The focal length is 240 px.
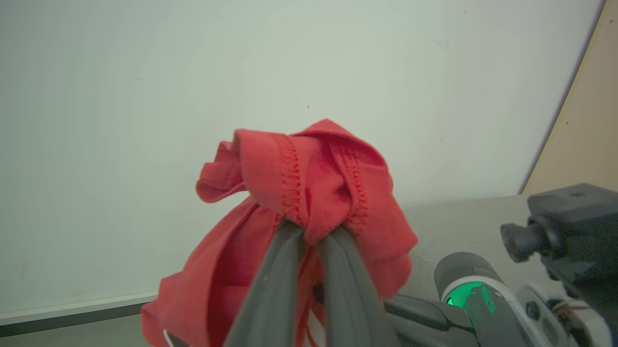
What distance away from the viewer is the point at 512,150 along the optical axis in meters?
1.066

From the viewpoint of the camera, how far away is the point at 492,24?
0.707m

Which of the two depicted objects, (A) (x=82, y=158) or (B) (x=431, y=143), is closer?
(A) (x=82, y=158)

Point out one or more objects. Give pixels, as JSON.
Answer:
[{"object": "red cloth", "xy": [313, 183]}]

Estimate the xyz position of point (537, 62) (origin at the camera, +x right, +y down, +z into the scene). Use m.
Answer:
(0.909, -0.496, 0.870)

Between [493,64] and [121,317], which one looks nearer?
[121,317]

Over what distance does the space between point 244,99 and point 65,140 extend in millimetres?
352

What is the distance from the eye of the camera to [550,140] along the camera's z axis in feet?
3.472

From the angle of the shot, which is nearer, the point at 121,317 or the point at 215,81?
the point at 215,81

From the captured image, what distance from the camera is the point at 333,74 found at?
1.898 ft

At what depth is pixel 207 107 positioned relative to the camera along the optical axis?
0.493m

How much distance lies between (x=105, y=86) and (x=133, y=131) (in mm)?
92

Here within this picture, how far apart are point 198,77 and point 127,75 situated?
126 millimetres

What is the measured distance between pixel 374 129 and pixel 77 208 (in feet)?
2.475

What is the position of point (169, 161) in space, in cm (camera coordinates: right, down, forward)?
(-31.1, -5.2, 50.2)

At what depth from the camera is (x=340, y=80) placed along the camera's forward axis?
592mm

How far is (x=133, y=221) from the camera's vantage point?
0.515 m

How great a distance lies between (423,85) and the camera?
2.305ft
